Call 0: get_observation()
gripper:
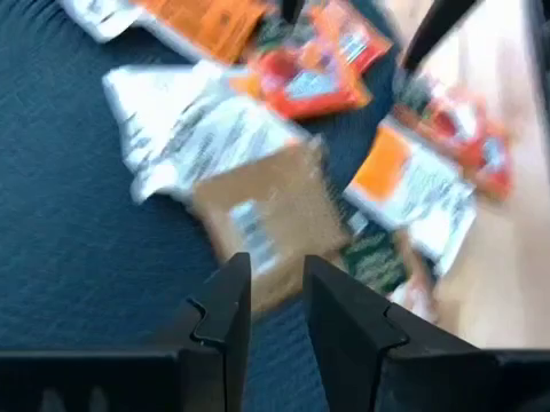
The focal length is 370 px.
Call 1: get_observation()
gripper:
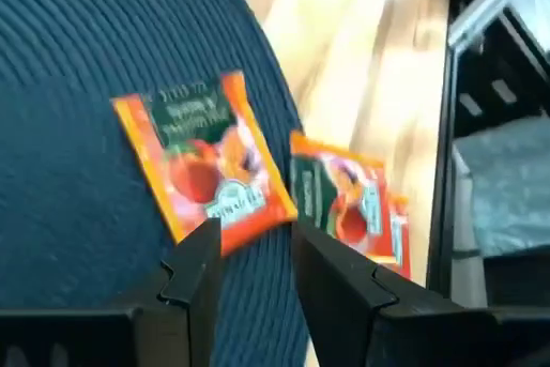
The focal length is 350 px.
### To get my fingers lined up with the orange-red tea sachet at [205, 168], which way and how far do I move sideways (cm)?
left by 2.2 centimetres

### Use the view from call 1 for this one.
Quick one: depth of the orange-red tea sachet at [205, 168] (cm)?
15.4 centimetres

